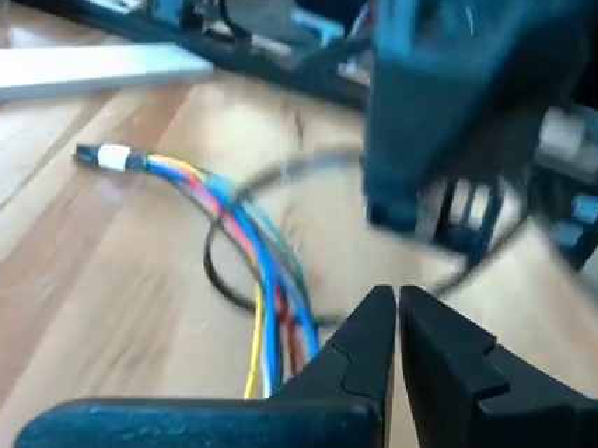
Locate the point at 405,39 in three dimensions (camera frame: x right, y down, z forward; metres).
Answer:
(0.027, -0.047, 0.113)

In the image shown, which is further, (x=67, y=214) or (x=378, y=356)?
(x=67, y=214)

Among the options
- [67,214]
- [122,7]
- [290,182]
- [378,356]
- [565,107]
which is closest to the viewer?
[378,356]

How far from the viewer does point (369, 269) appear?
0.881 ft

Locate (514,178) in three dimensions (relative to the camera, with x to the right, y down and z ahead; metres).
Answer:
(0.075, -0.016, 0.151)

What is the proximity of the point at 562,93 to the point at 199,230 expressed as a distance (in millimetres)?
185

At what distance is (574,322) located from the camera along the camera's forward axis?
287mm

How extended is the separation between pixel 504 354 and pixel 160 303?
163 mm

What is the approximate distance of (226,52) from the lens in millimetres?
467

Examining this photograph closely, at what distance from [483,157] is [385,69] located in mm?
43

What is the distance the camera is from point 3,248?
0.20m

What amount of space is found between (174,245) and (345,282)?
92 mm

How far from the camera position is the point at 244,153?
1.123 feet

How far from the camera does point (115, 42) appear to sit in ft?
1.44

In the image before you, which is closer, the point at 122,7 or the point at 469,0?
the point at 469,0

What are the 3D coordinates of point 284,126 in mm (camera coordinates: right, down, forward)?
(-11, -87, 410)

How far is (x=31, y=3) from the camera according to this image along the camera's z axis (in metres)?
0.45

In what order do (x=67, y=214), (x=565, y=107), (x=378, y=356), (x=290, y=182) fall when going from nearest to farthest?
1. (x=378, y=356)
2. (x=565, y=107)
3. (x=67, y=214)
4. (x=290, y=182)

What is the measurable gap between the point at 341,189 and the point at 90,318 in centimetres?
20.4

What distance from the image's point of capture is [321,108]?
482 mm

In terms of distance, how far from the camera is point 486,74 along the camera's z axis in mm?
104

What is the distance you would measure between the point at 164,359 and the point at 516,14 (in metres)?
0.17
